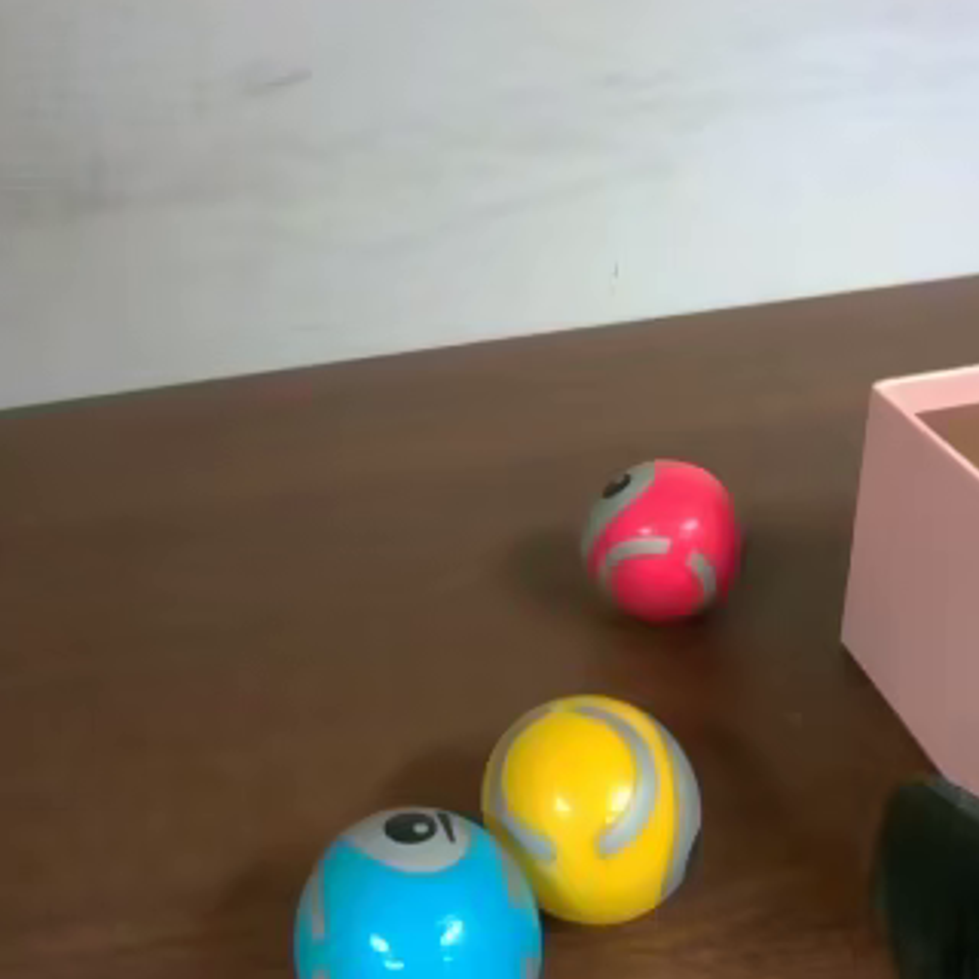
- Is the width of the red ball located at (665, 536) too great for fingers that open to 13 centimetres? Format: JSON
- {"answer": false}
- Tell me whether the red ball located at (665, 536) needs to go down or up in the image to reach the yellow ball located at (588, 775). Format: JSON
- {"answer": "down"}
